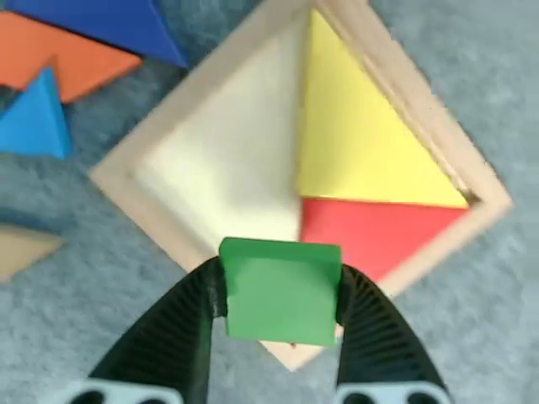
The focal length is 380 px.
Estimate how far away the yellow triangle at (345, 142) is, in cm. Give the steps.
Physical size ≈ 4.4 cm
Edges: (298, 179), (392, 107)
Apparent size = √((392 - 298)² + (179 - 107)²) = 118 px
Depth = focal length · physical size / apparent size = 380 · 4.4 / 118 = 14.2 cm
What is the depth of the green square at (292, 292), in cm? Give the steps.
Physical size ≈ 3.3 cm
Edges: (228, 288), (337, 296)
Apparent size = √((337 - 228)² + (296 - 288)²) = 109 px
Depth = focal length · physical size / apparent size = 380 · 3.3 / 109 = 11.5 cm
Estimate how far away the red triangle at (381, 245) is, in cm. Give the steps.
Physical size ≈ 3.3 cm
Edges: (379, 280), (384, 203)
Apparent size = √((384 - 379)² + (280 - 203)²) = 77 px
Depth = focal length · physical size / apparent size = 380 · 3.3 / 77 = 16.3 cm
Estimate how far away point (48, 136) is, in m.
0.140
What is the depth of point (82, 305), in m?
0.170
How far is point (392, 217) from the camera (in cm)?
15.3
